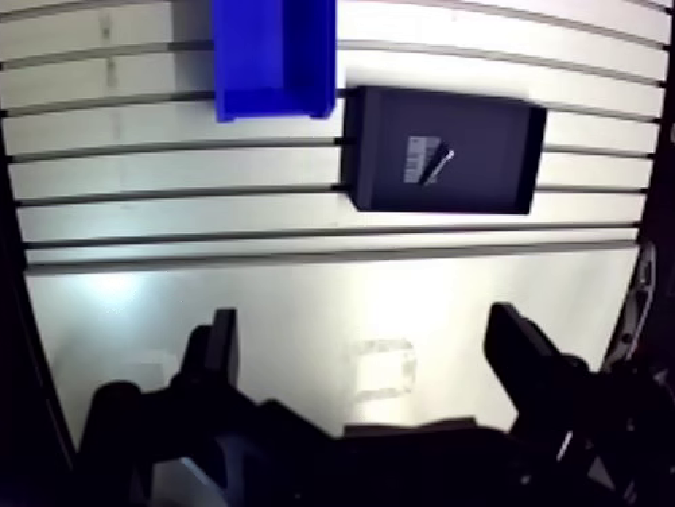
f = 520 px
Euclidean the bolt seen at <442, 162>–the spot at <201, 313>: 310 millimeters
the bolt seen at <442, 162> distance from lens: 536 millimeters
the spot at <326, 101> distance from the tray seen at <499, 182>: 241 millimeters
